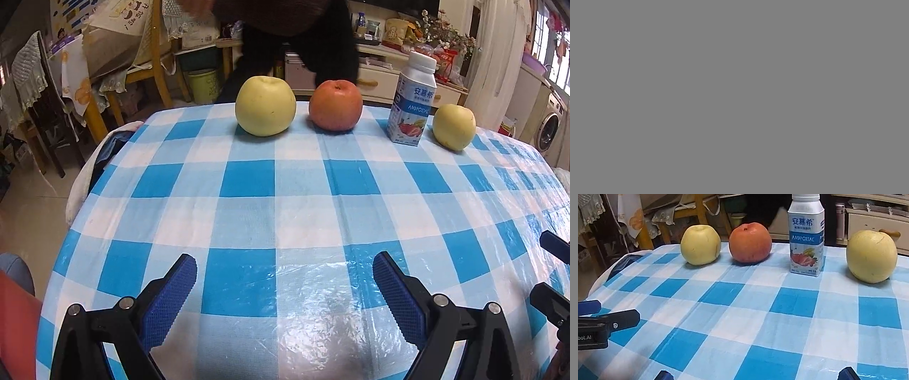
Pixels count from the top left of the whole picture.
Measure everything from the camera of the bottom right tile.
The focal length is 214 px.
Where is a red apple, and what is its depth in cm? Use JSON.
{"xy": [751, 243], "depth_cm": 34.5}
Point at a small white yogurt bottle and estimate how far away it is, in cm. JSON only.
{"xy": [806, 232], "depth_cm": 27.9}
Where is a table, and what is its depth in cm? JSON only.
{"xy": [724, 329], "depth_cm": 25.3}
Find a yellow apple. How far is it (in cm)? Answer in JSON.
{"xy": [700, 244], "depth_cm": 36.5}
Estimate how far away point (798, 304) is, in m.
0.270
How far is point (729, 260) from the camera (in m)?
0.400
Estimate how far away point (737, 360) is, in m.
0.214
